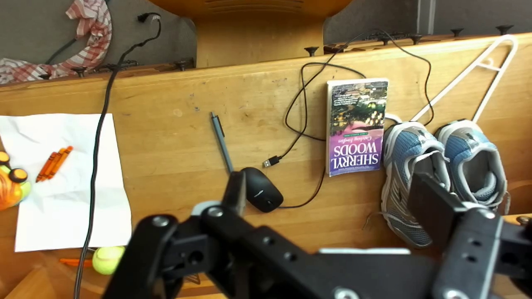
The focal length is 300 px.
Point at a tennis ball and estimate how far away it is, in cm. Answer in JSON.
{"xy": [107, 259], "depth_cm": 59.9}
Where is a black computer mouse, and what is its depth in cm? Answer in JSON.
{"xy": [262, 190], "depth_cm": 58.3}
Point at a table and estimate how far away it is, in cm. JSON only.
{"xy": [166, 158], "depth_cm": 58.0}
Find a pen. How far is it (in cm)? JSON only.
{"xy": [221, 141], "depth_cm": 56.6}
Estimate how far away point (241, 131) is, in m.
0.568
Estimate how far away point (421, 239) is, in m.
0.599
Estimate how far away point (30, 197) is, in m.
0.594
